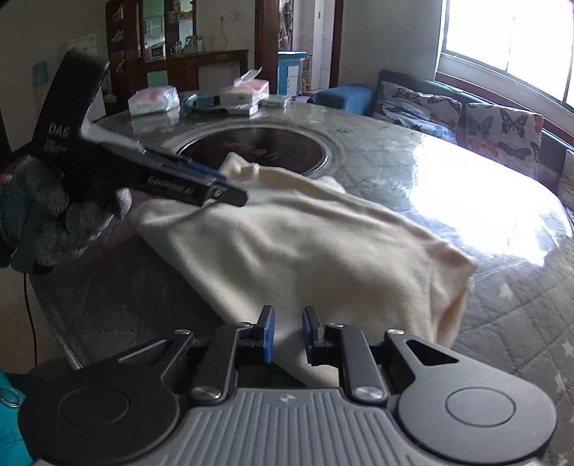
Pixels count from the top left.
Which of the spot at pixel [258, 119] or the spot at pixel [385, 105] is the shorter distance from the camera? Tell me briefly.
Closer: the spot at pixel [258, 119]
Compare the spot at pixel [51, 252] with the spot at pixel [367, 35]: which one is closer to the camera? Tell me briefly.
The spot at pixel [51, 252] is the nearer one.
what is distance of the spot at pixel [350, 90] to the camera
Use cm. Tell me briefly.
The camera is 157 cm from the spot at pixel [350, 90].
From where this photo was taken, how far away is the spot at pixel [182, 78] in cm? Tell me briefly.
That's 211 cm.
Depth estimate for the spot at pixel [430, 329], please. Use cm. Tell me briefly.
It's roughly 15 cm from the lens.
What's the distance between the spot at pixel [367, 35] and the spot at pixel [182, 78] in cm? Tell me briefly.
Straight line: 164 cm.
